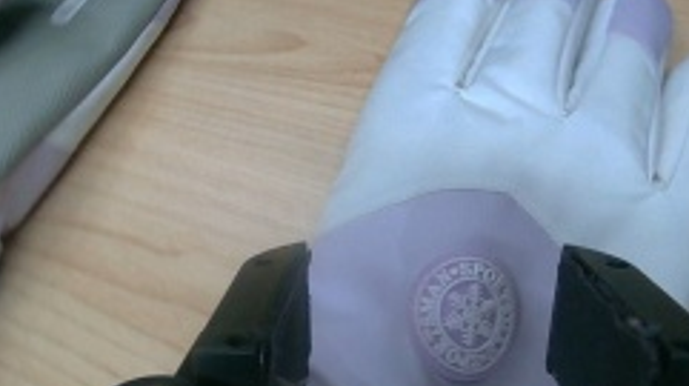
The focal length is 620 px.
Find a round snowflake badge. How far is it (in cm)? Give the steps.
Pixel: (467, 304)
Opposite edges: (415, 318), (516, 318)
Apparent size = 516 - 415 = 101 px
Physical size ~ 2.2 cm
Distance = focal length * physical size / apparent size = 620 * 2.2 / 101 = 13.5 cm
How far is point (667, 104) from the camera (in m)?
0.18
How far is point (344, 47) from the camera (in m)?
0.24
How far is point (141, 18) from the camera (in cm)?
23.1
